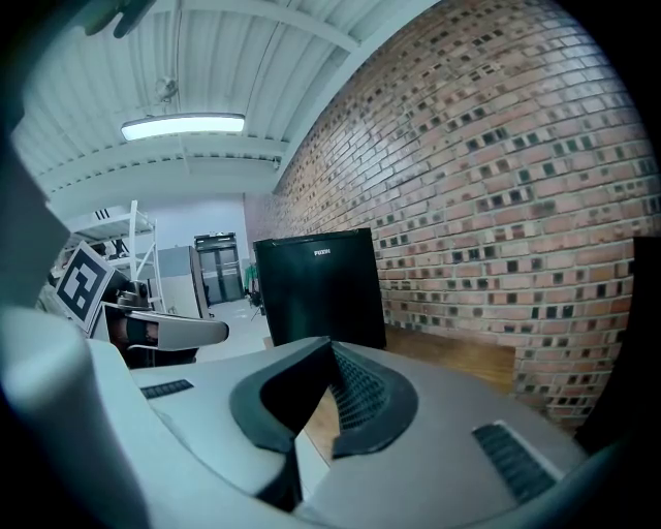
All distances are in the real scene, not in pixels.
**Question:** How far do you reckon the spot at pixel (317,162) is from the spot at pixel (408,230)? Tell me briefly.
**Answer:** 1.073 m

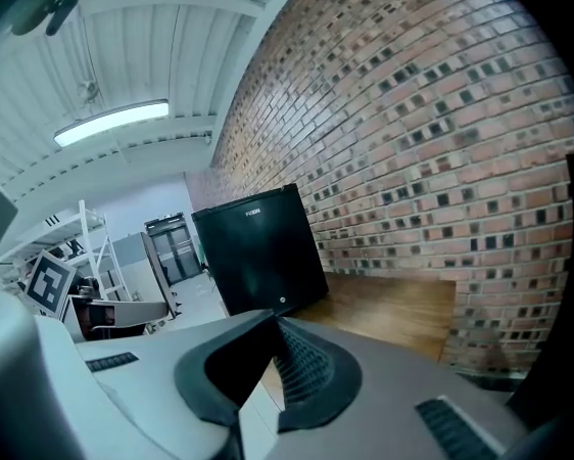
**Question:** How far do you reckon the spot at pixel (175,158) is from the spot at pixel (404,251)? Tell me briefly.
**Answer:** 2.868 m

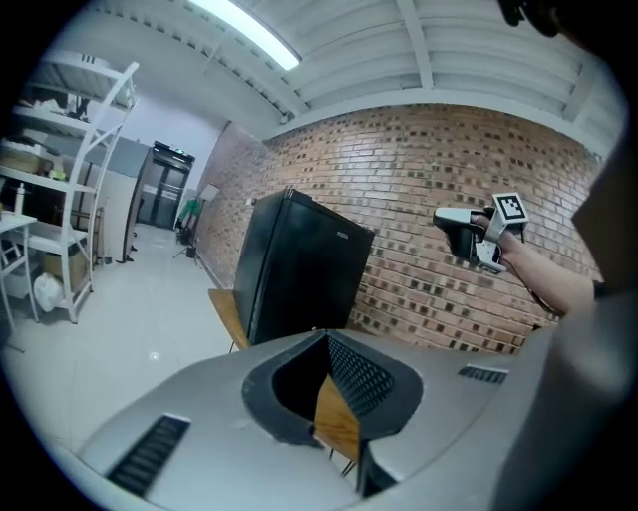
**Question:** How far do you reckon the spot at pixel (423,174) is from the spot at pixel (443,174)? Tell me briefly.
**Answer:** 0.127 m

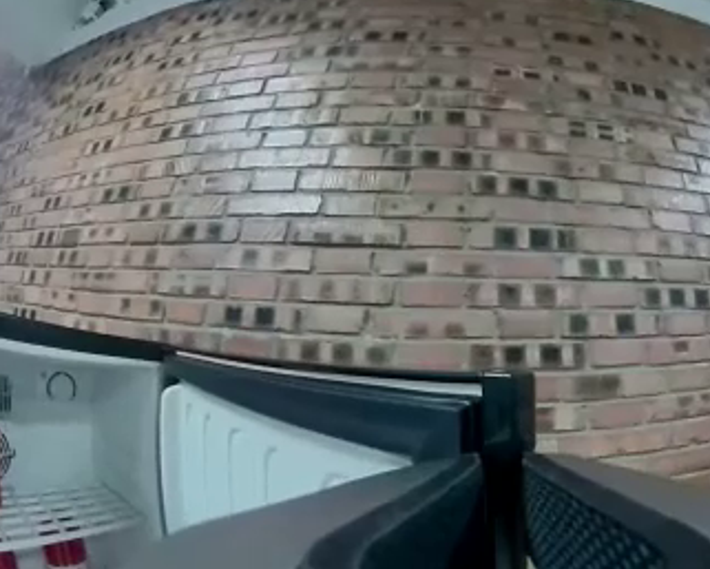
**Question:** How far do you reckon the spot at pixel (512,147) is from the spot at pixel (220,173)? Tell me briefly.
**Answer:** 0.721 m

